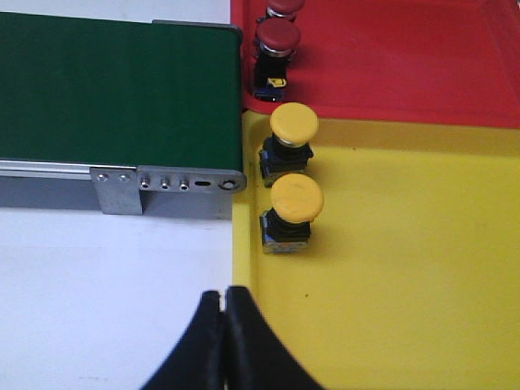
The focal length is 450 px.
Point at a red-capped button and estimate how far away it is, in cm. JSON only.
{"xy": [278, 33], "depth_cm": 39.2}
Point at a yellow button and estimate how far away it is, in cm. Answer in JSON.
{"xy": [295, 195], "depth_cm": 31.6}
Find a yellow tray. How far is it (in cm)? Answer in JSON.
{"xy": [395, 307], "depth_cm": 35.8}
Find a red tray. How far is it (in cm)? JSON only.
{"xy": [387, 54], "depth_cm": 49.9}
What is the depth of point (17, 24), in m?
0.38
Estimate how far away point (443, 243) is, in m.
0.39
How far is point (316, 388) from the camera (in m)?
0.07
